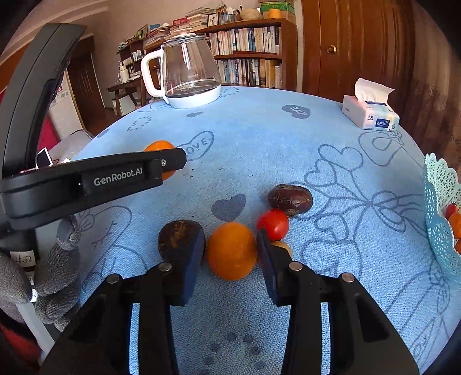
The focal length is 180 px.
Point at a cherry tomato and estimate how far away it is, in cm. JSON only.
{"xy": [274, 223], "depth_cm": 13.5}
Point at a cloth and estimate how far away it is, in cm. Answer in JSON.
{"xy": [259, 144], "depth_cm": 24.6}
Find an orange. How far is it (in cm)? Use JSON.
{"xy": [230, 254], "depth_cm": 10.5}
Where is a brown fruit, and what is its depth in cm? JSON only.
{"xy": [176, 239], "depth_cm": 13.0}
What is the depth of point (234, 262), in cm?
10.4
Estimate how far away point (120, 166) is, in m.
0.07
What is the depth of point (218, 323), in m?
0.10
